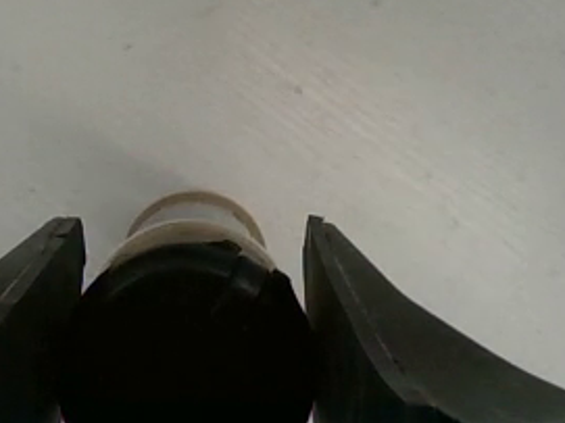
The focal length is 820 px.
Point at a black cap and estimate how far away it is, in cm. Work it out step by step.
Position in the image: (186, 380)
Edges: (59, 374), (313, 374)
Apparent size = 313 - 59 = 254 px
Physical size: about 3.7 cm
Depth = focal length * physical size / apparent size = 820 * 3.7 / 254 = 11.9 cm
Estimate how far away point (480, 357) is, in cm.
8.8
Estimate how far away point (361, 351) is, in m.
0.092
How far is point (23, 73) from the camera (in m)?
0.264
